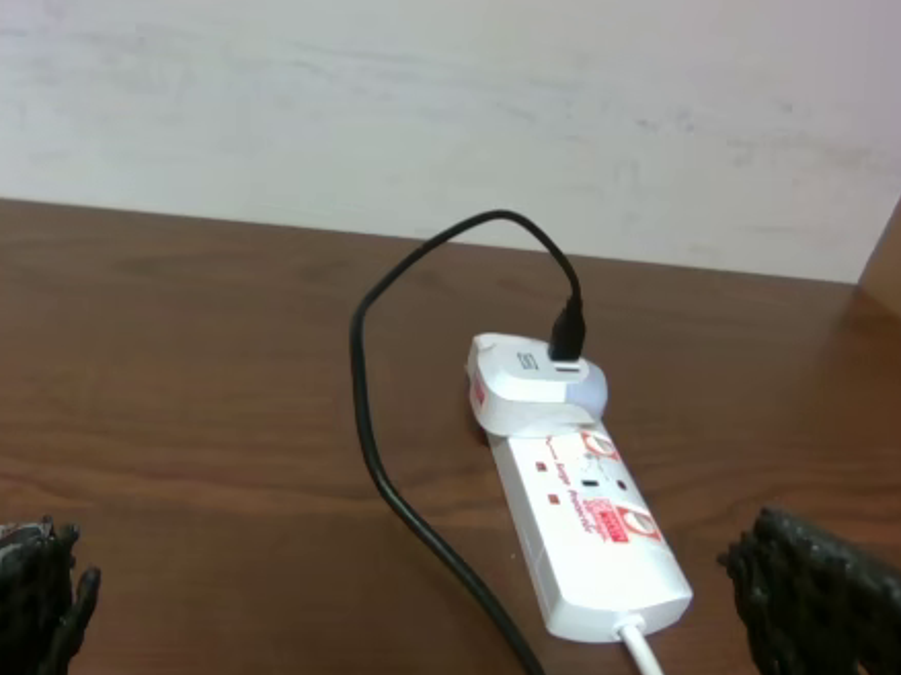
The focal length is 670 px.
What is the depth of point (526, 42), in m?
0.54
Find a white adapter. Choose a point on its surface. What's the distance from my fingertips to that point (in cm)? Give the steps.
Where the fingertips would meet: at (390, 582), depth ≈ 9.5 cm
White adapter: at (600, 563), depth ≈ 27.9 cm
Ahead = object depth − fingertip depth = 27.9 − 9.5 = 18.4 cm
Right of the fingertips ≈ 8.8 cm
Down from the fingertips ≈ 6.0 cm
Straight-line distance = √(ahead² + right² + down²) = √(18.4² + 8.8² + 6.0²) = 21.3 cm
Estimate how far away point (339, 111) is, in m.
0.56
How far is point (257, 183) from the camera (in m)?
0.59
